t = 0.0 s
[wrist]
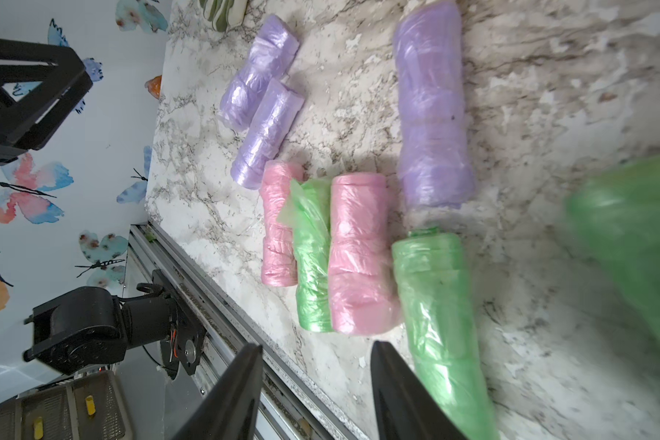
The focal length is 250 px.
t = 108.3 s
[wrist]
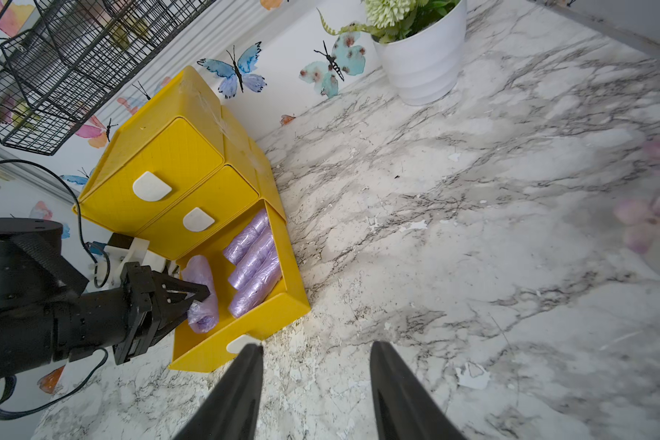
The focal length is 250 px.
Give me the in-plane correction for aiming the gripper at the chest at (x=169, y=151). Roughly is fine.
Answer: Left by 171 millimetres and up by 23 millimetres.
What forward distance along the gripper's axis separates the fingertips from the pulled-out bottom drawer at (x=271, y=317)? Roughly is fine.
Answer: Roughly 158 millimetres.
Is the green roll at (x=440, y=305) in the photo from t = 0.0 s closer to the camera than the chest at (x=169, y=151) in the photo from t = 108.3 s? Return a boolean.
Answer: True
